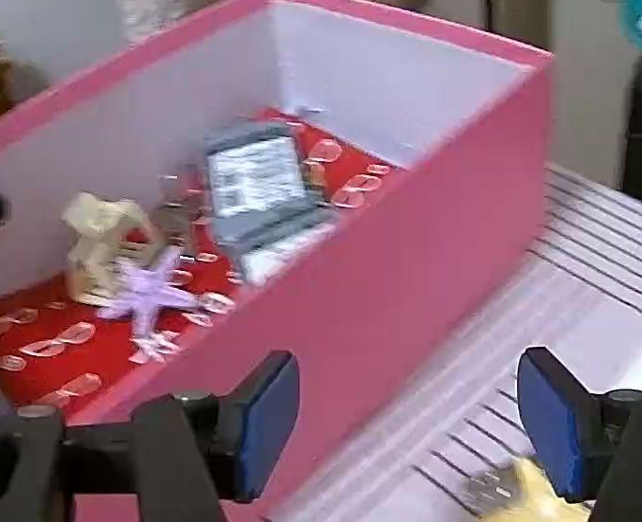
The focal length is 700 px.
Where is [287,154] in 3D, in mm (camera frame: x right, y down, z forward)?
(-20, -62, 412)

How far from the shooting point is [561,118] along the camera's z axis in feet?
3.675

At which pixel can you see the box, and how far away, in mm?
(379, 292), 260 mm

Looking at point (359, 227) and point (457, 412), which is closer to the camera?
point (359, 227)

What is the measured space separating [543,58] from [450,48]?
0.184 feet

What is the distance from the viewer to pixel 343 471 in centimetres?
28.7

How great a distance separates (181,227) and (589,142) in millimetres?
895

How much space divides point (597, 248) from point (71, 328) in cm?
27.8

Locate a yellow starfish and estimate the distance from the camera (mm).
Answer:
[526,505], 252 mm

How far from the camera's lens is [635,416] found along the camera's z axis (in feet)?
0.285

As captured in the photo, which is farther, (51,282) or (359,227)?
(51,282)

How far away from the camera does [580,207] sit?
0.381 metres

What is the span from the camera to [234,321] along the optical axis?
0.210 meters

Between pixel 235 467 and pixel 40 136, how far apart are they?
0.300 m

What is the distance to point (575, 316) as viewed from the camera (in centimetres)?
32.6

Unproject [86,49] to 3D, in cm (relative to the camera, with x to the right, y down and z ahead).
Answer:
(-55.4, -47.7, 152.8)

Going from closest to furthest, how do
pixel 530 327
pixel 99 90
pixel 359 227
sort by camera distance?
pixel 359 227 → pixel 530 327 → pixel 99 90

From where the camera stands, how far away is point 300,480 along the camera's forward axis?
28.1 cm

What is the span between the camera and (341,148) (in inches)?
16.61
